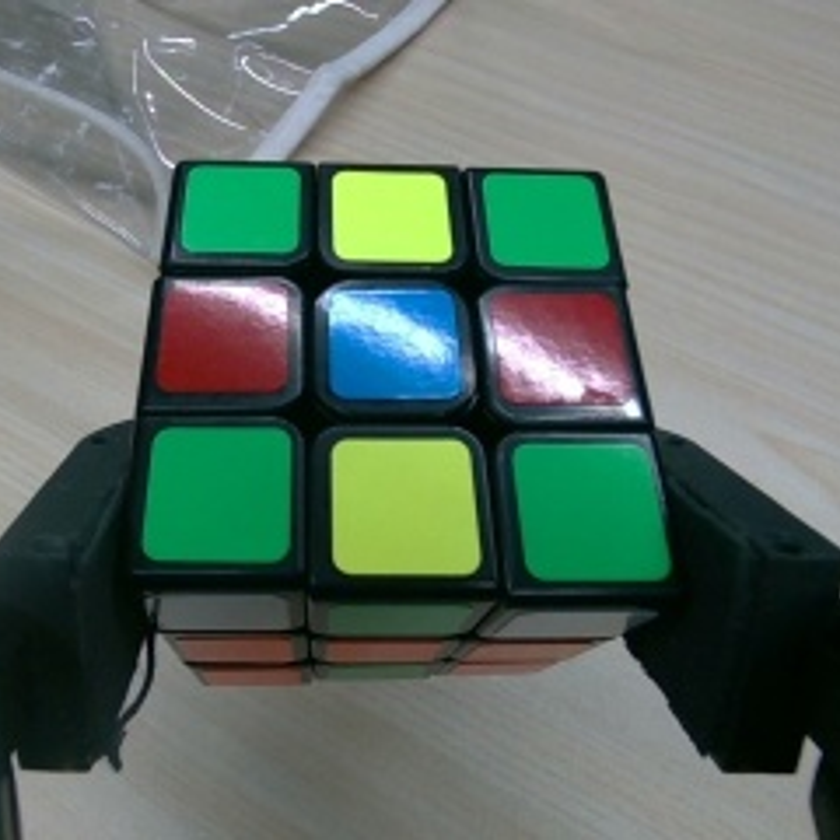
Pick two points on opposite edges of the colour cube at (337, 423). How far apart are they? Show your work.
Actual size ≈ 5.5 cm
Edge pixels: (138, 423), (649, 423)
Apparent size = 649 - 138 = 511 px
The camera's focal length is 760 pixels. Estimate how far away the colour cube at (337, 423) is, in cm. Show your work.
Distance from the camera = focal length · actual size / apparent size = 760 · 5.5 / 511 = 8.2 cm
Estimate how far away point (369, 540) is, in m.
0.074
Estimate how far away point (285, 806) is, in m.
0.163
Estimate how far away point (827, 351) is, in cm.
22.9
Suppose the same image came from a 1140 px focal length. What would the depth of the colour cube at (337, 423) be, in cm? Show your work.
Distance from the camera = focal length · actual size / apparent size = 1140 · 5.5 / 511 = 12.3 cm
